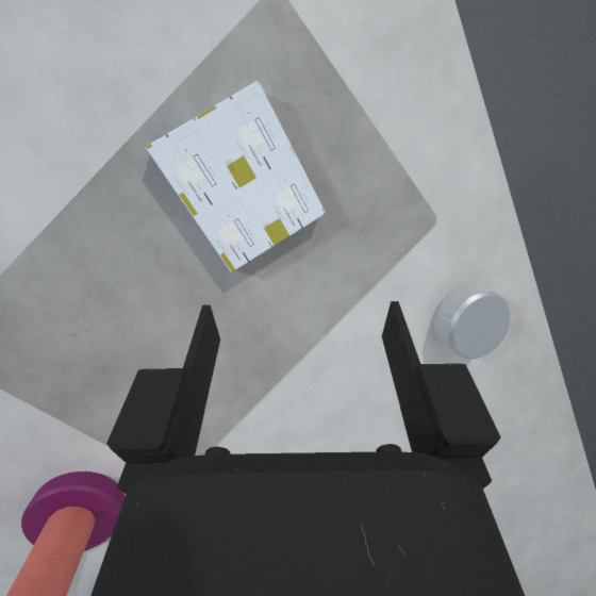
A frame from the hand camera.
Q: distance between the box @ (x=238, y=177) and the can @ (x=472, y=321)? Report lengths in centimetres.
Answer:
It comes to 29.7 cm.
Check which of the point at (x=458, y=138) and the box @ (x=238, y=177) is farther from the camera.
Answer:
I think the point at (x=458, y=138).
Q: distance between the point at (x=427, y=286) and the point at (x=28, y=366)? Report lengths in centimetres.
Answer:
About 42.1 cm apart.
Between the can @ (x=472, y=321) and the point at (x=210, y=182), which is at greater depth?
Answer:
The can @ (x=472, y=321) lies farther out.
Tell me the distance from the viewpoint to the point at (x=427, y=286). Report lengths in centimetres.
Answer:
36.7 cm or so.
Work out how far the point at (x=28, y=366) is from the camera's viewpoint. Report lengths in centimetres.
Answer:
Looks like 28.6 cm.
